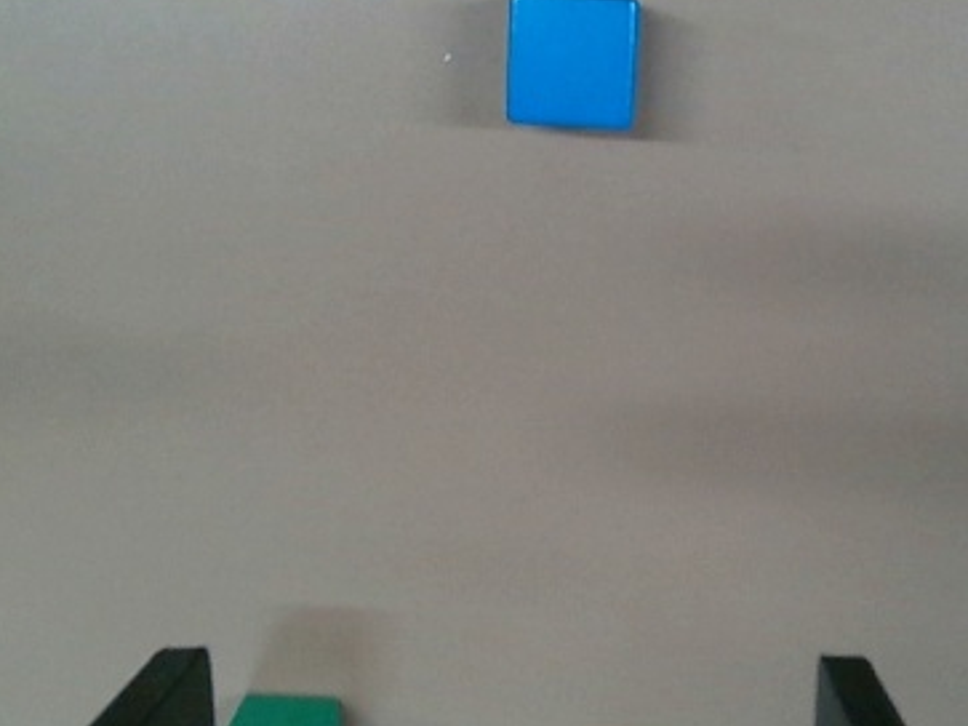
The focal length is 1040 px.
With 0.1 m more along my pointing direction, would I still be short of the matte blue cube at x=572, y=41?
yes
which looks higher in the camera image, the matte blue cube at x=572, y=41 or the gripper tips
the matte blue cube at x=572, y=41
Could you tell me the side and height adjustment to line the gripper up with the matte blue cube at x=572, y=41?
0.005 m right / 0.133 m up
